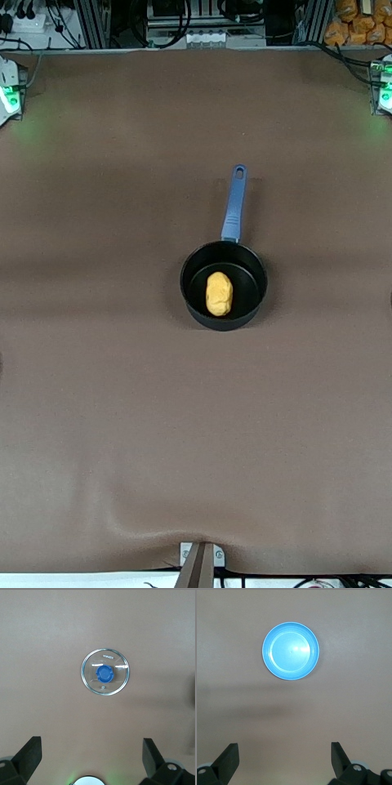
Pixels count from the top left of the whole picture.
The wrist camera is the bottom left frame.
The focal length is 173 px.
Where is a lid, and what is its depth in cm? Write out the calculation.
Location: (105, 671)
Endpoints: (81, 671), (129, 671)
Span in the image = 129 - 81 = 48 px
Physical span: about 17.3 cm
Depth = focal length * physical span / span in the image = 173 * 17.3 / 48 = 62.4 cm
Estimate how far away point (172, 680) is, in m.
0.63
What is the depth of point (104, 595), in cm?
57.8
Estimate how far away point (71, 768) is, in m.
0.71
